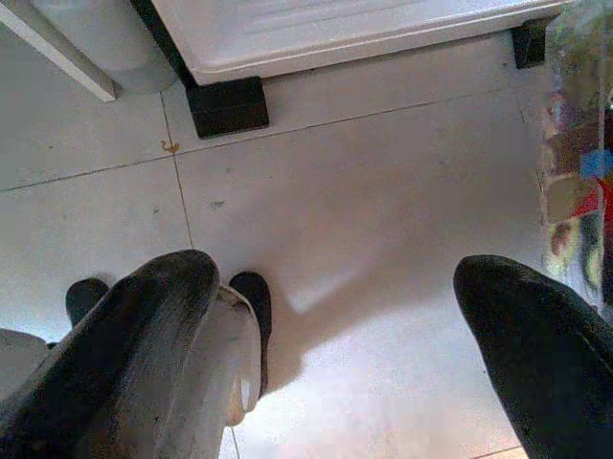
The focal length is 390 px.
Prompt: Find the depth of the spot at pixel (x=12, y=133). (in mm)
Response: Approximately 568 millimeters.

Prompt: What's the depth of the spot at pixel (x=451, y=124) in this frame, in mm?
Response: Approximately 577 millimeters.

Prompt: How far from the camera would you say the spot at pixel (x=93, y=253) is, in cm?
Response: Approximately 56.9 centimeters.

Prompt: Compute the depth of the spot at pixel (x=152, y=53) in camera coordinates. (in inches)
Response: Approximately 17.8 inches.

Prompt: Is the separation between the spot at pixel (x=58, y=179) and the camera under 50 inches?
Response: Yep.

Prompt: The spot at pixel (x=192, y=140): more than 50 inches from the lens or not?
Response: Nope.

